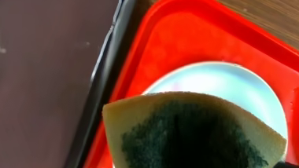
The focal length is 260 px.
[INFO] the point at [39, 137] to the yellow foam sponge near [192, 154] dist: 18.9 centimeters
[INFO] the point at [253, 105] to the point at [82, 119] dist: 17.1 centimeters
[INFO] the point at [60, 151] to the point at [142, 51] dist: 11.4 centimeters
